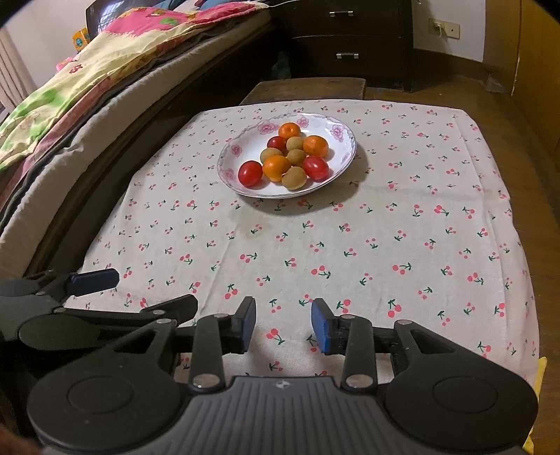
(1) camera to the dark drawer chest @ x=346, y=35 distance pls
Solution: Its depth is about 77.7 cm.
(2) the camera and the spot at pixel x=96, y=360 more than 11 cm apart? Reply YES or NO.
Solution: NO
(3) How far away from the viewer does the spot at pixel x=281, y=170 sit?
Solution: Depth: 30.9 cm.
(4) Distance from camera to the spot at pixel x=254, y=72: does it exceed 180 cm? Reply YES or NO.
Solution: NO
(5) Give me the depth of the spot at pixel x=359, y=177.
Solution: Approximately 31.3 cm.
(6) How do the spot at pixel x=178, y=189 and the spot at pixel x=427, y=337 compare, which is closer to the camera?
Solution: The spot at pixel x=427, y=337 is closer to the camera.
